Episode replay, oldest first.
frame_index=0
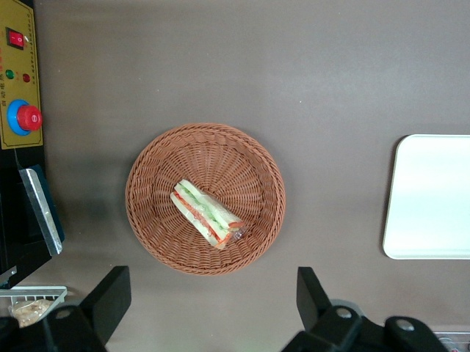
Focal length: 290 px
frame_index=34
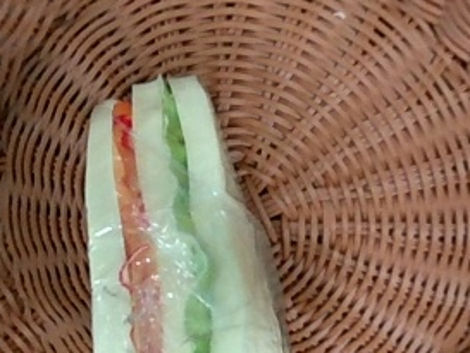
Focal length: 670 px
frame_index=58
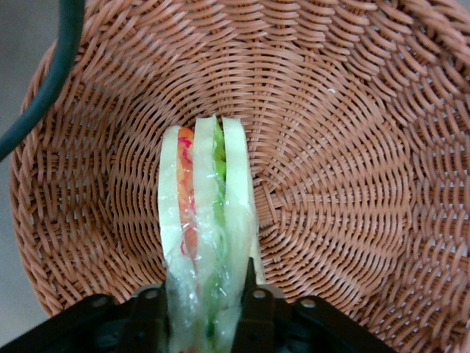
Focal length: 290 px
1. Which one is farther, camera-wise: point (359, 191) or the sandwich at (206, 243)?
Given point (359, 191) and the sandwich at (206, 243), the farther one from the lens is point (359, 191).
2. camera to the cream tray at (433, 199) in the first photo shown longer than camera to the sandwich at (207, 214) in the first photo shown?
yes
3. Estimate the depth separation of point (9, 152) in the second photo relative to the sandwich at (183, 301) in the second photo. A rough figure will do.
The difference in camera distance, point (9, 152) in the second photo minus the sandwich at (183, 301) in the second photo, is 4 inches.
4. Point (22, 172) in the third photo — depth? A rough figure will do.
The scene depth at point (22, 172) in the third photo is 7 inches.
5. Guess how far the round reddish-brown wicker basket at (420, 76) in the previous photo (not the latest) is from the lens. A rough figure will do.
The z-distance from the camera to the round reddish-brown wicker basket at (420, 76) in the previous photo (not the latest) is 10 inches.
